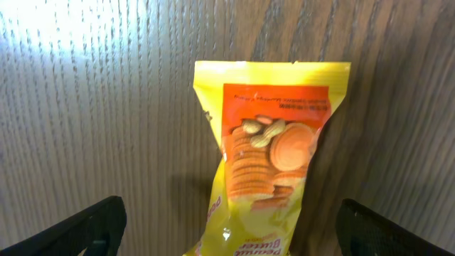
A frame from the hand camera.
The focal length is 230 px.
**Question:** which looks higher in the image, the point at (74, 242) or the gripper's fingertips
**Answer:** The gripper's fingertips

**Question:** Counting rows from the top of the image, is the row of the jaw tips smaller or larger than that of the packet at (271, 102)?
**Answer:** Larger

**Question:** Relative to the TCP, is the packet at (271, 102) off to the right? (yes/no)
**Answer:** Yes

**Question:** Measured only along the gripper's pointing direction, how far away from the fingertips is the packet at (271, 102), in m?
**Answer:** 0.019 m

